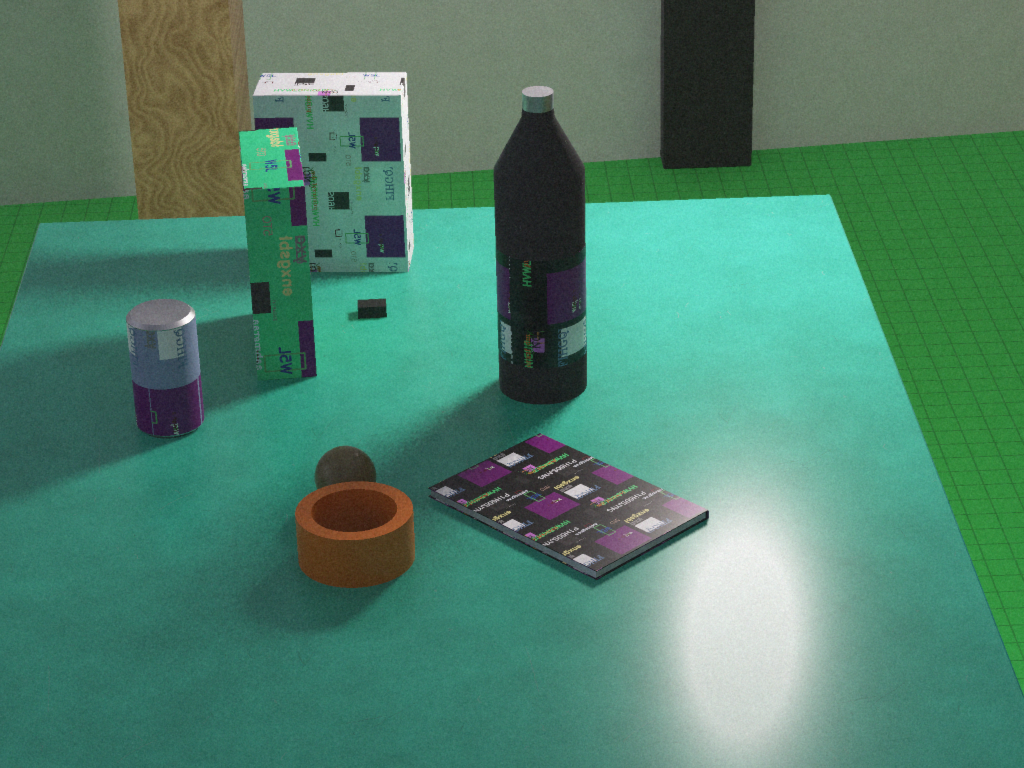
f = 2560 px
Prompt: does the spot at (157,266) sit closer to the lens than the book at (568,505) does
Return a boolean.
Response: False

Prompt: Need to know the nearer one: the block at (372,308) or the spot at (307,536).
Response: spot at (307,536)

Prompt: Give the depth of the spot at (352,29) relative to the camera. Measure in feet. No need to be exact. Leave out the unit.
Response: 17

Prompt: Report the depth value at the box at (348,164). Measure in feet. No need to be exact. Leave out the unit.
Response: 9

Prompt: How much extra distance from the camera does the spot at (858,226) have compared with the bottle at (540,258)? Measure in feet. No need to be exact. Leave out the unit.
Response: 8

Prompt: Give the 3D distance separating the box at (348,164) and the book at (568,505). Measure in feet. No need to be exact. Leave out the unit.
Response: 2

